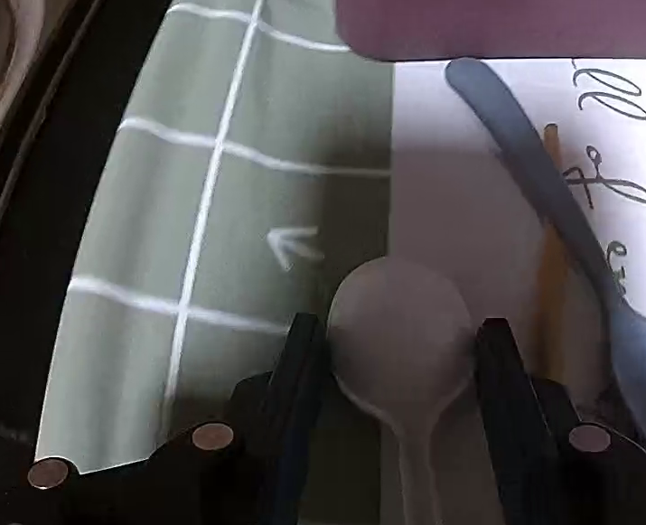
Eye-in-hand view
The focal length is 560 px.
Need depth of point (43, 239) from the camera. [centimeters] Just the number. 14.3
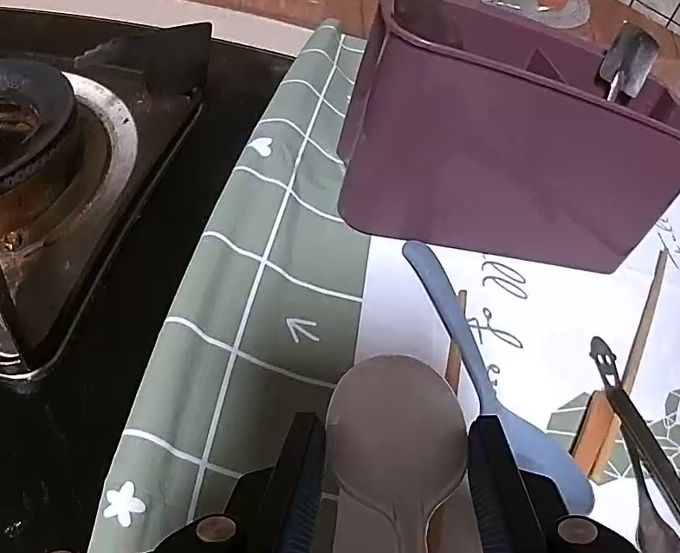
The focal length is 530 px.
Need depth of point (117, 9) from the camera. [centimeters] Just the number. 37.7
